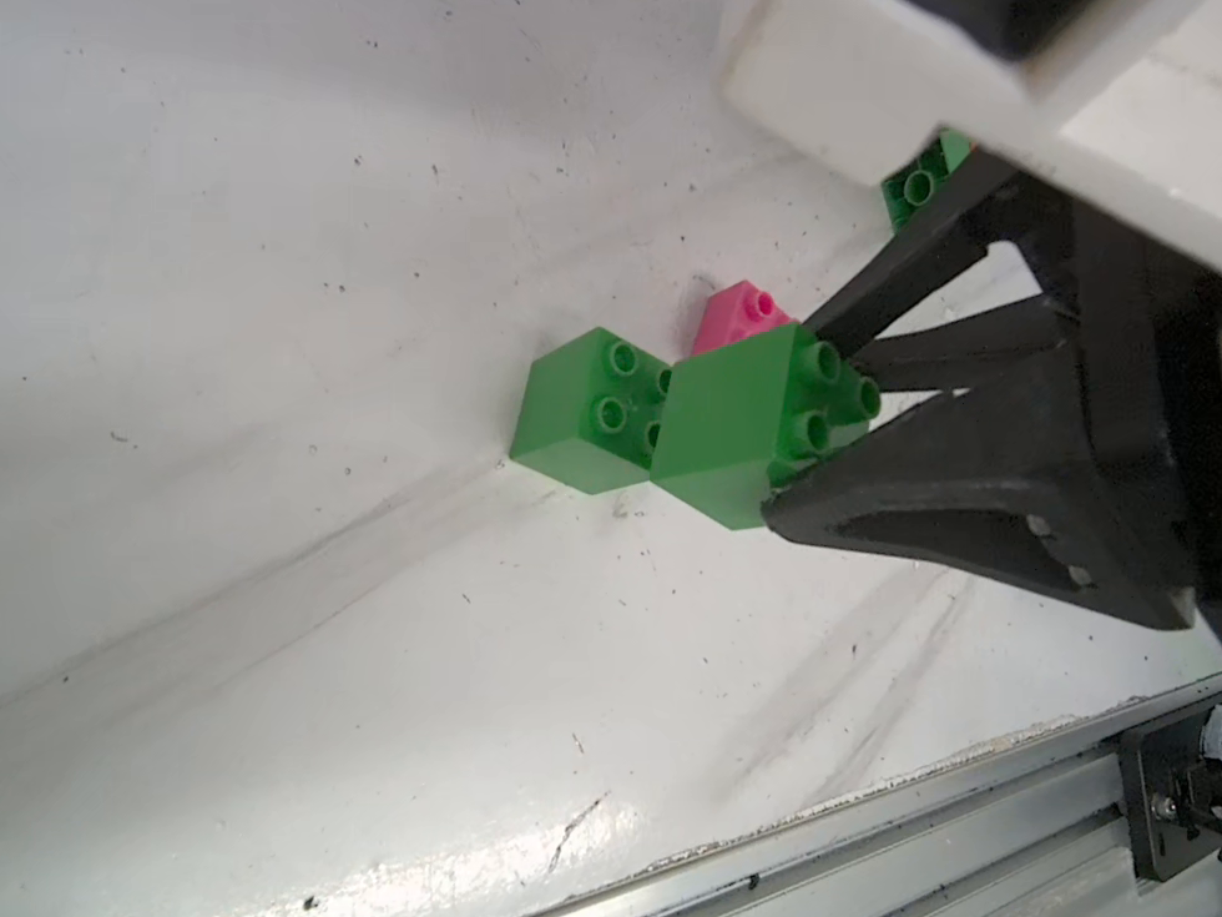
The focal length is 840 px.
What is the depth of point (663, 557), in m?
0.284
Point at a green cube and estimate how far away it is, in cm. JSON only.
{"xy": [772, 401], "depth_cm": 18.1}
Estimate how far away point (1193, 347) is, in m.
0.121
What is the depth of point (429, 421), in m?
0.244
